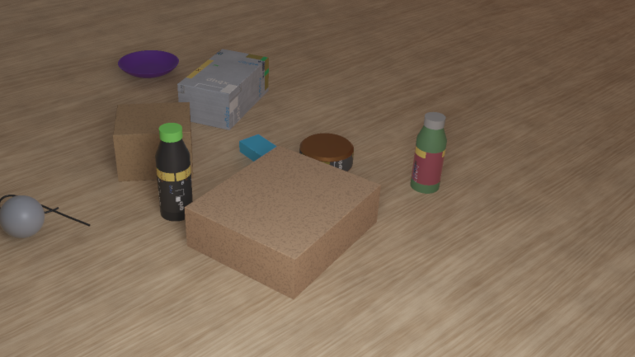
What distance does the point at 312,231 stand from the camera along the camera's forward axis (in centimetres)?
87.3

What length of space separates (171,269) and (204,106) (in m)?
0.385

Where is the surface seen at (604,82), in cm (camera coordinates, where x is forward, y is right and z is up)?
(144.7, 57.5, 19.4)

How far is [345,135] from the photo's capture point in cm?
121.3

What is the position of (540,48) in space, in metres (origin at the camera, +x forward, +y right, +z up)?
(1.587, 0.491, 0.287)

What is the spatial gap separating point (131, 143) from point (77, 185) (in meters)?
0.106

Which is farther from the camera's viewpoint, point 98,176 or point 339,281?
point 98,176

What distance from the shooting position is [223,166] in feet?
3.641

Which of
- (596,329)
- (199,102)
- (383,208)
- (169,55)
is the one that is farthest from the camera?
(169,55)

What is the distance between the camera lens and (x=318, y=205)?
920mm

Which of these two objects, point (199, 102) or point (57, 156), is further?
point (199, 102)

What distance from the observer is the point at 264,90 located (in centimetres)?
132.3

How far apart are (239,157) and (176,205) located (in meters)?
0.195

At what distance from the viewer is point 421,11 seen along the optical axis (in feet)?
5.777

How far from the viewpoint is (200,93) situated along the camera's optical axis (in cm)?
119.1

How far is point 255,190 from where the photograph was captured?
0.944 meters

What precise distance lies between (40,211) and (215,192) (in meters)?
0.230

